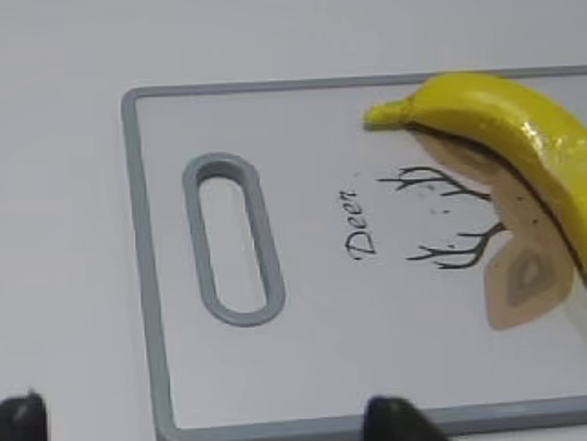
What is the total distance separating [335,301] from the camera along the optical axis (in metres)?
0.433

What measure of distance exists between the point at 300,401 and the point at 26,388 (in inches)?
4.77

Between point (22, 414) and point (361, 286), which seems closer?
point (22, 414)

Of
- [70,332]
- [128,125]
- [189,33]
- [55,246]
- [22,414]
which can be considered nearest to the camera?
[22,414]

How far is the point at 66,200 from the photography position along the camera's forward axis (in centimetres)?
46.2

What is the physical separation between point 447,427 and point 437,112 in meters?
0.181

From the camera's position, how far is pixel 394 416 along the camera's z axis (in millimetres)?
112

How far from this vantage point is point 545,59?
0.581 meters

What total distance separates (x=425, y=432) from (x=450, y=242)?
36.4 centimetres

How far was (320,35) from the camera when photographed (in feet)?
1.894

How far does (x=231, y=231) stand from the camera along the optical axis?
1.504ft

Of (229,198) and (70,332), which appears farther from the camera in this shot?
(229,198)

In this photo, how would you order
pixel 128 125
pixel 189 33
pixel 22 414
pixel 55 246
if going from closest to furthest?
pixel 22 414
pixel 55 246
pixel 128 125
pixel 189 33

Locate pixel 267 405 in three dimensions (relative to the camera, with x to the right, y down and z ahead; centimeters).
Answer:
(-1.1, 8.0, 39.2)

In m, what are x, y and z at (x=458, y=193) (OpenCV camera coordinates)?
(0.086, -0.014, 0.490)

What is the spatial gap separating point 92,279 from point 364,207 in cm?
14.7

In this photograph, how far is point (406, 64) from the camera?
566 millimetres

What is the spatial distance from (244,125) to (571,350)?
0.206 metres

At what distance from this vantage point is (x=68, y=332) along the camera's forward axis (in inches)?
16.07

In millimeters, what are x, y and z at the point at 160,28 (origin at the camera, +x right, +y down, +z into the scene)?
(-85, -123, 568)

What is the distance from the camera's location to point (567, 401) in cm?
41.1

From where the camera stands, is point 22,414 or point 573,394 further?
point 573,394

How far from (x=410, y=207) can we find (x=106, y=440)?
0.201m
